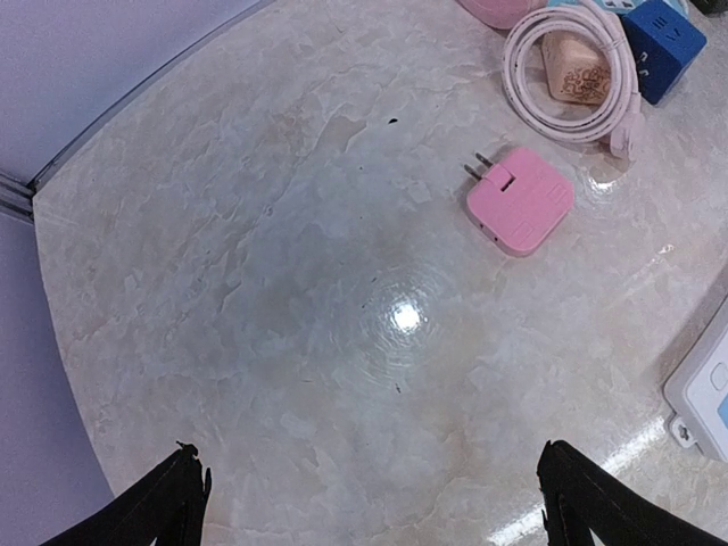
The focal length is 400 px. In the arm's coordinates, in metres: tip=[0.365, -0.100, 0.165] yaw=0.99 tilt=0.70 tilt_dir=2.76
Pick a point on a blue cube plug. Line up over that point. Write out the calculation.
Blue cube plug: at (666, 42)
Spot straight below the gripper: (410, 408)
Offset right in the picture ≈ 0.212 m
Offset up in the picture ≈ 0.235 m
Picture right, in the arm's axes = (cos(yaw), sin(yaw)) = (cos(0.99), sin(0.99)) = (0.549, 0.836)
Picture up, in the arm's axes = (-sin(yaw), cos(yaw)) = (-0.836, 0.549)
Move = offset right · picture right + offset up · picture up = 0.212 · (0.549, 0.836) + 0.235 · (-0.836, 0.549) = (-0.080, 0.306) m
Target = tip + move = (0.365, -0.100) + (-0.080, 0.306) = (0.285, 0.206) m
Distance to move = √((-0.080)² + 0.306²) = 0.316 m
Lined up already (within 0.02 m)? 0.316 ≥ 0.02, so no
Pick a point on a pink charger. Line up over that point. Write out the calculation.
Pink charger: at (521, 198)
Spot straight below the gripper: (410, 408)
Offset right in the picture ≈ 0.079 m
Offset up in the picture ≈ 0.129 m
Picture right, in the arm's axes = (cos(yaw), sin(yaw)) = (cos(0.99), sin(0.99)) = (0.549, 0.836)
Picture up, in the arm's axes = (-sin(yaw), cos(yaw)) = (-0.836, 0.549)
Move = offset right · picture right + offset up · picture up = 0.079 · (0.549, 0.836) + 0.129 · (-0.836, 0.549) = (-0.064, 0.137) m
Target = tip + move = (0.365, -0.100) + (-0.064, 0.137) = (0.301, 0.037) m
Distance to move = √((-0.064)² + 0.137²) = 0.151 m
Lined up already (within 0.02 m)? 0.151 ≥ 0.02, so no
